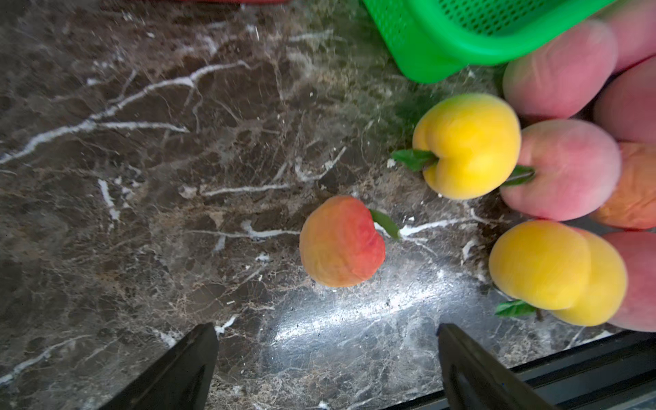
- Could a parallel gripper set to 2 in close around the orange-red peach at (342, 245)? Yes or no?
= No.
